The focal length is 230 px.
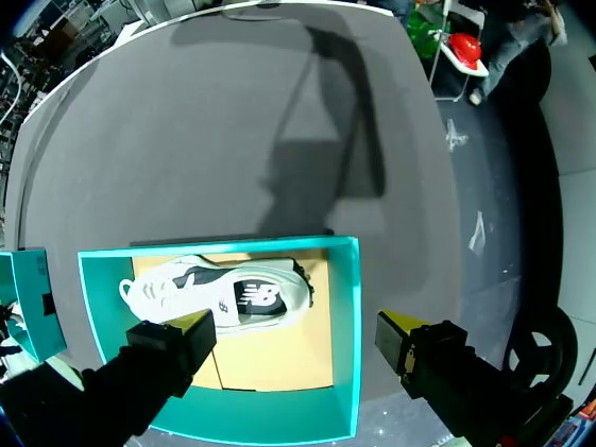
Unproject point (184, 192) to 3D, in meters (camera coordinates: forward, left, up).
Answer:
(0.349, 0.195, 0.054)

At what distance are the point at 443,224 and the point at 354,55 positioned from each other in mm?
403

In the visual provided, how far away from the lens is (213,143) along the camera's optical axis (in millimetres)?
355

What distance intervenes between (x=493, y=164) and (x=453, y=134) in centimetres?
48.8

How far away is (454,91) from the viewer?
4.144 ft

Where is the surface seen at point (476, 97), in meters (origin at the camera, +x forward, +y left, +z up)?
(1.208, -1.476, 1.093)

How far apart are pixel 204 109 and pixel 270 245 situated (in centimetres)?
31.3

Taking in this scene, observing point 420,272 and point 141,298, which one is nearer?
point 141,298

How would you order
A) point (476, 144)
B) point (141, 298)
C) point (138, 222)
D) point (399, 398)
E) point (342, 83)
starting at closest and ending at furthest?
point (141, 298), point (138, 222), point (342, 83), point (399, 398), point (476, 144)

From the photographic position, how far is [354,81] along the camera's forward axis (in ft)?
1.23

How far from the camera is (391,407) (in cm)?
104.3

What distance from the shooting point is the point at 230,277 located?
0.820ft

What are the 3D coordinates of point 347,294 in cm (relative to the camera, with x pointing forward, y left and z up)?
(23.9, -5.6, -8.0)

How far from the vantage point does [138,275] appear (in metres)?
0.33

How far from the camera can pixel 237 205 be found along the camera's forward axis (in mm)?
353

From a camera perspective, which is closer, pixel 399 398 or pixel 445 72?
pixel 399 398

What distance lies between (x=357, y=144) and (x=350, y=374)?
14.04 inches

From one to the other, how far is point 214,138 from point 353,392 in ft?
1.44

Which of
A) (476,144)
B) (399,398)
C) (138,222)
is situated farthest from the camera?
(476,144)

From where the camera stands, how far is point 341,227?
0.36 meters

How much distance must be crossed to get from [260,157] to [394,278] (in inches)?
12.18

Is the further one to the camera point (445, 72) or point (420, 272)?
point (445, 72)

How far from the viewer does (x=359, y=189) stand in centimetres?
36.5
